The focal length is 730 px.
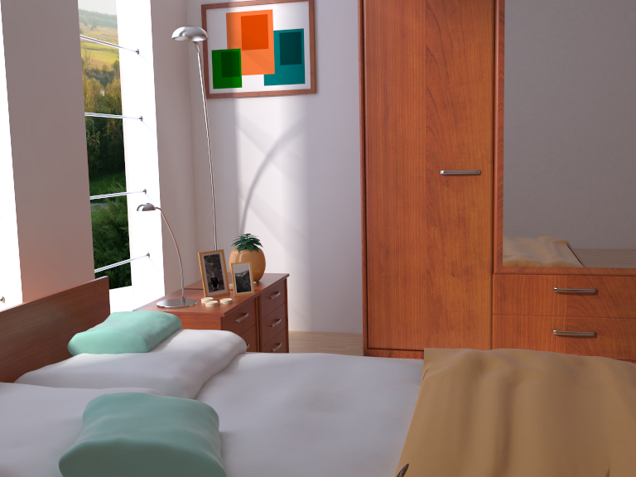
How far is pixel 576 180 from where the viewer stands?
3.32 m

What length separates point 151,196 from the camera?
12.5 ft

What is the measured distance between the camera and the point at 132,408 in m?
1.70

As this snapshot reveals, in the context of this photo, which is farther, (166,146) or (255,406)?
(166,146)

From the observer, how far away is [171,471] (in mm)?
1465

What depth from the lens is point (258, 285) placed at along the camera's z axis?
10.8ft

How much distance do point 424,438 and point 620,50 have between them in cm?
224

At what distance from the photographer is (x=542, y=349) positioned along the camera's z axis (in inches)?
136

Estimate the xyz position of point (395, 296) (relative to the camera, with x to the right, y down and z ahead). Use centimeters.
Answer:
(38, 28, 358)

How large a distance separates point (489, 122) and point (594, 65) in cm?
50

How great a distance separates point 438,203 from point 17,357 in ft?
6.58

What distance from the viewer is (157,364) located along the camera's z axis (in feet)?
7.12

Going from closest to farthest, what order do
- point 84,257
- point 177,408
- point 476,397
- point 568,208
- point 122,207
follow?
point 177,408 < point 476,397 < point 84,257 < point 568,208 < point 122,207

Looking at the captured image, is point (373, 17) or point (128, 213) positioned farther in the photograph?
point (128, 213)

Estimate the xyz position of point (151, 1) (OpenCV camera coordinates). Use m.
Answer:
(-0.84, -1.20, 3.71)

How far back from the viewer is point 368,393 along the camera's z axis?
213 centimetres

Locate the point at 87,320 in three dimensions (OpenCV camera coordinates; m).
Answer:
(-0.84, 0.30, 2.65)

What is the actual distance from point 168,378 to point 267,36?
8.15 feet

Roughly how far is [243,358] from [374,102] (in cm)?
156

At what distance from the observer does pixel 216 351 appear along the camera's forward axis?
2400 mm

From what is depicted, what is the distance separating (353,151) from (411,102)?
63cm

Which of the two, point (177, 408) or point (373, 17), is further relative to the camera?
point (373, 17)

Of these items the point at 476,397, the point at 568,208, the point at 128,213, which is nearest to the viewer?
the point at 476,397
